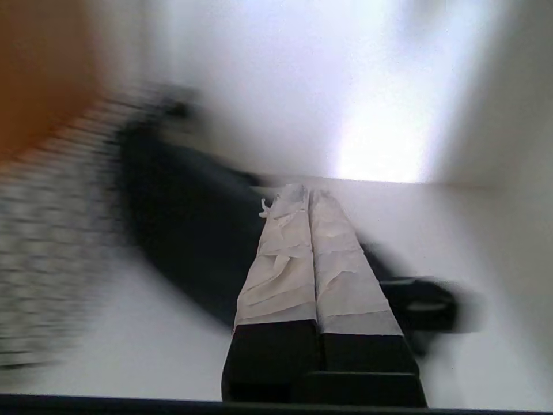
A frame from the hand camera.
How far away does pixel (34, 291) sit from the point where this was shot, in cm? 31.8 centimeters
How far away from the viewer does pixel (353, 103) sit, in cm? 61.1 centimeters
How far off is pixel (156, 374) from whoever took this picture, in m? 0.375 meters
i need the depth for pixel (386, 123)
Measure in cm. 62.5 centimeters
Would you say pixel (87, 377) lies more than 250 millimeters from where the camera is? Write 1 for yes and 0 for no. 1
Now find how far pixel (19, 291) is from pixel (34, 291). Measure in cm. 1.2 centimeters
